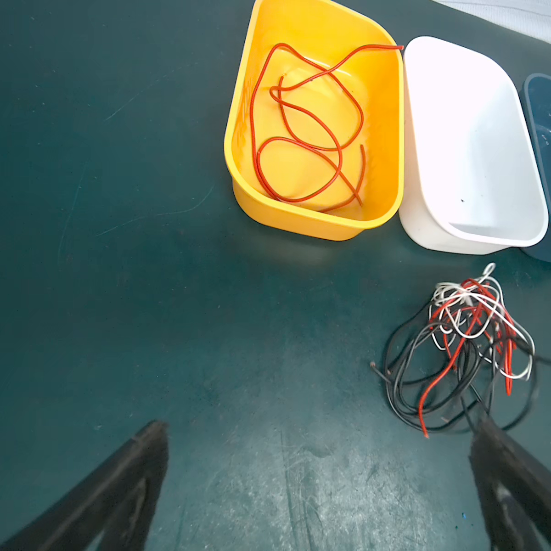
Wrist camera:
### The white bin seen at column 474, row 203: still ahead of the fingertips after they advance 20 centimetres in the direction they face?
yep

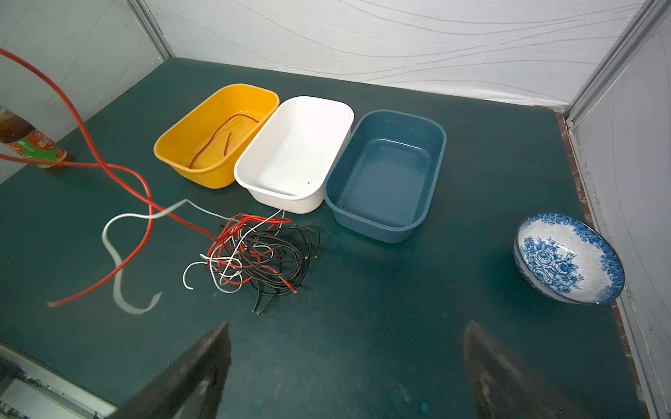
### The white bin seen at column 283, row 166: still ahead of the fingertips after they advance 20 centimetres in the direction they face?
yep

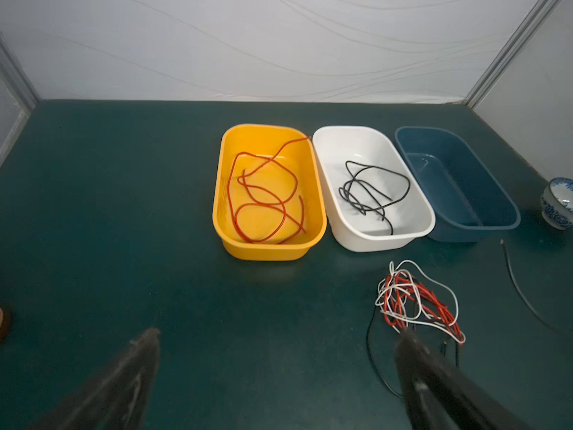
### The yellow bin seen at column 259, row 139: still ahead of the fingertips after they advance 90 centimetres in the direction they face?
nope

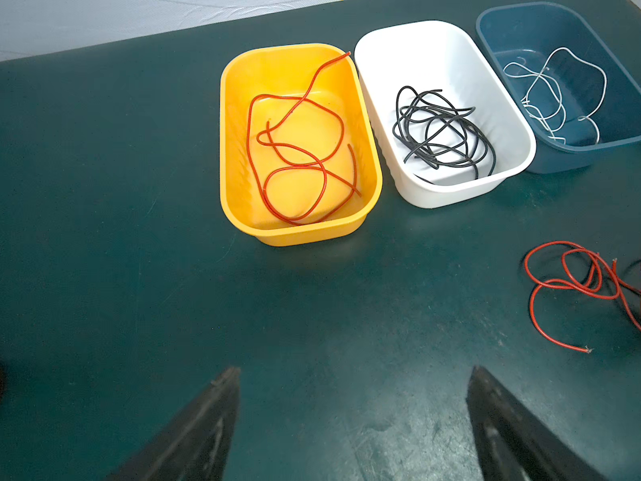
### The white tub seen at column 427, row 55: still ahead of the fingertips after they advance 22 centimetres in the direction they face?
yep

